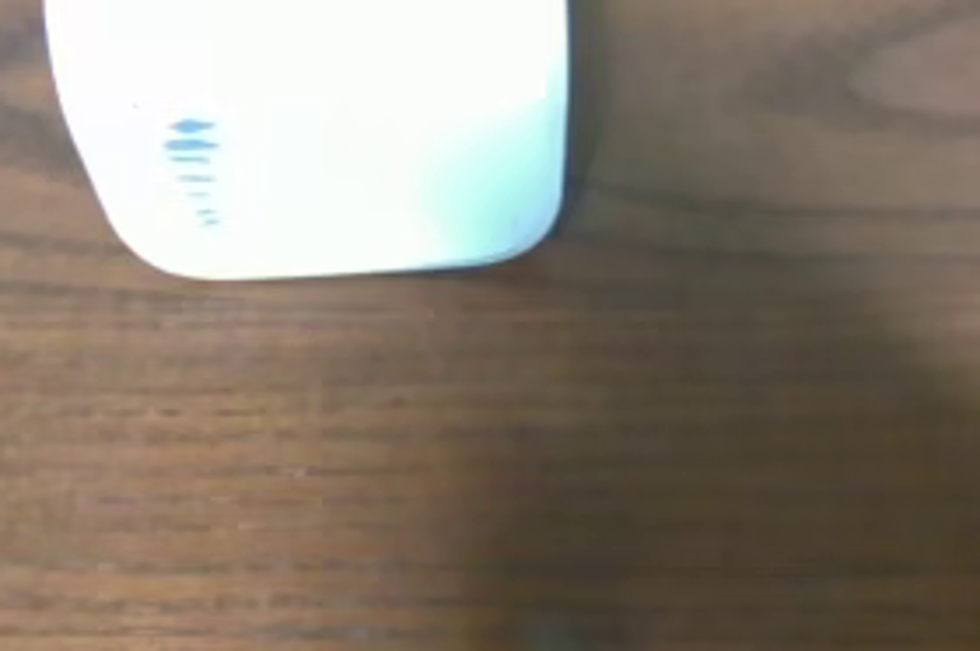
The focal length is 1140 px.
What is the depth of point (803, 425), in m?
0.235
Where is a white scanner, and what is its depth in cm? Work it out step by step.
Position in the image: (309, 19)
Opposite edges: (57, 77), (565, 77)
Apparent size = 565 - 57 = 508 px
True size ~ 8.6 cm
Depth = focal length * true size / apparent size = 1140 * 8.6 / 508 = 19.3 cm
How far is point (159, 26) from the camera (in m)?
0.186
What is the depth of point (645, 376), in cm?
23.7
